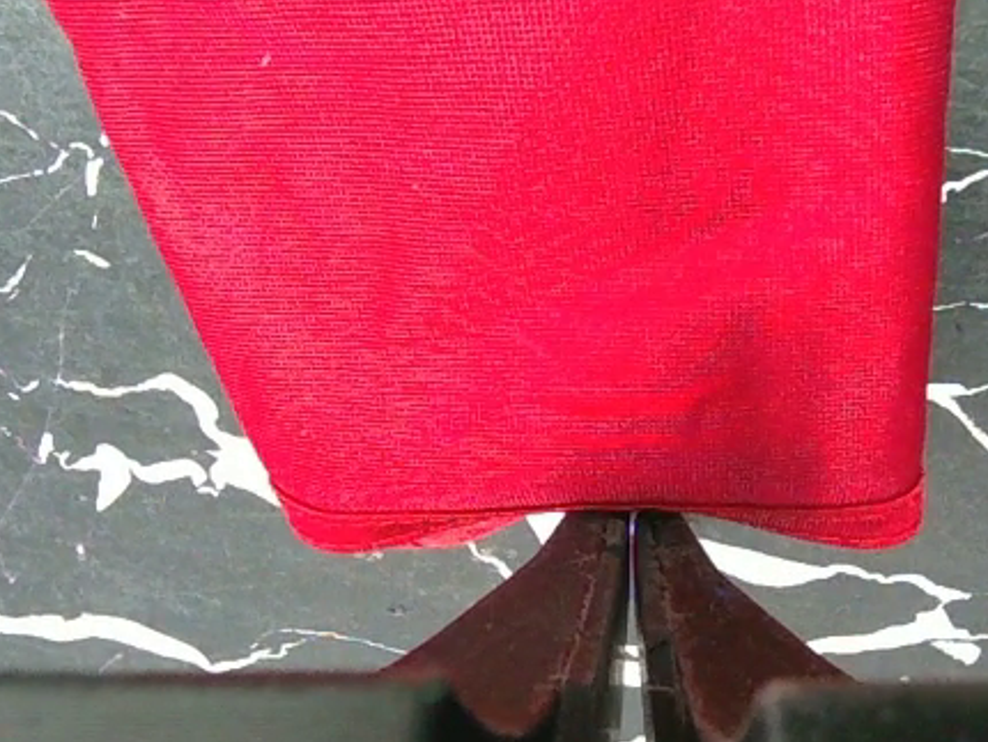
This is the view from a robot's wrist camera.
Query: Camera view: the red napkin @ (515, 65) left or right of the gripper? Use a full sentence.
Result: To center on the red napkin, the arm must translate left.
Query: Please estimate how far the red napkin lies ahead of the gripper tips along its pointing axis. I need it in centimetres. Use a full sentence.
Result: The forward distance from the fingertips along the approach axis to the red napkin is 1.0 cm.
